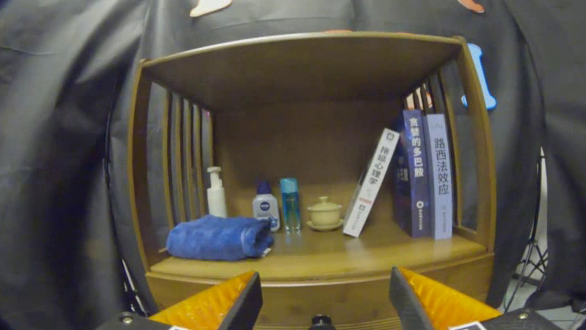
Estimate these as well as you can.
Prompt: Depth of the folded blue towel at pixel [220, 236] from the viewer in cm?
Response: 38.4 cm

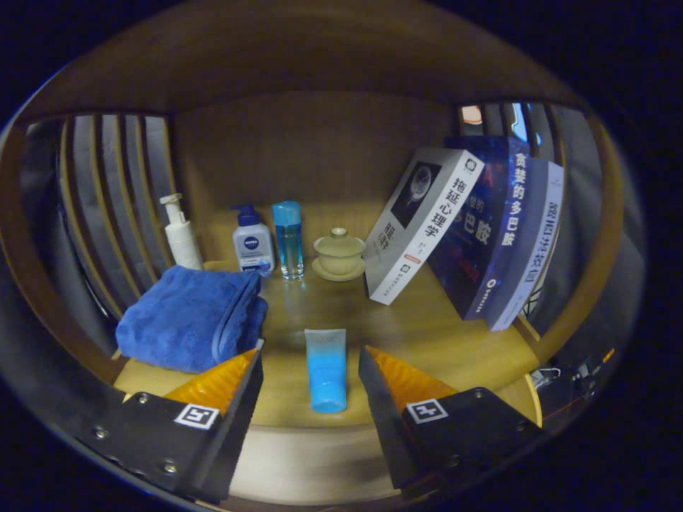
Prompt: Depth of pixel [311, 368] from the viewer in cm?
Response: 19.5 cm

